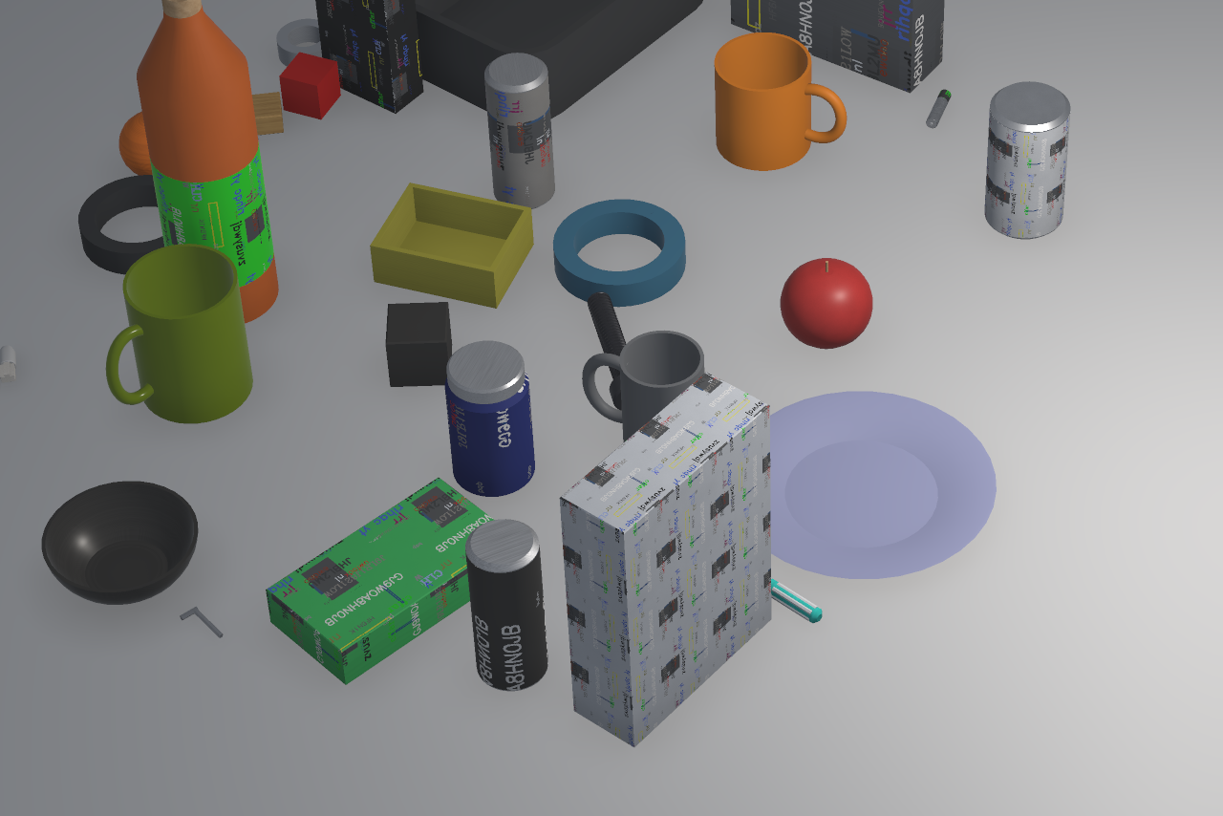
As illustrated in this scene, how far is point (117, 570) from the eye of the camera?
2592 mm

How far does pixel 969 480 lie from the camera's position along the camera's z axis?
2618 mm

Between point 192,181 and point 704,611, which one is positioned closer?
point 704,611

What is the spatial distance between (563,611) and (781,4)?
72.1 centimetres

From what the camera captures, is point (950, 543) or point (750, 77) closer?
point (950, 543)

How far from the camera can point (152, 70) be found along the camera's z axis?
2644 mm

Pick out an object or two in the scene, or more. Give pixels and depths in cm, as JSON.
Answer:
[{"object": "battery", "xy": [938, 108], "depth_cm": 295.8}, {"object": "can", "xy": [506, 604], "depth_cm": 242.3}]

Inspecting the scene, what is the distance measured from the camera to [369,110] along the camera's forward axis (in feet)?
9.850

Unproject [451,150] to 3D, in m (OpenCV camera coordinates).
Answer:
(-0.140, -0.225, 2.957)

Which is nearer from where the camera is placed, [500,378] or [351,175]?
[500,378]

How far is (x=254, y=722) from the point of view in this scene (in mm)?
2479

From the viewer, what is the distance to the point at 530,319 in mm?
2791

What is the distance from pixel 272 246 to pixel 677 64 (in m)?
0.449

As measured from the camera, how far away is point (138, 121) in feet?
9.558

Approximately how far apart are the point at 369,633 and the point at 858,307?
50.1 cm

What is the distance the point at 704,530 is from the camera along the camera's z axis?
7.832 feet

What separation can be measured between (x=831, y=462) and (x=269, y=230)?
20.01 inches

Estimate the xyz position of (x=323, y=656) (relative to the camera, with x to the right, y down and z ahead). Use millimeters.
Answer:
(-213, 184, 2507)
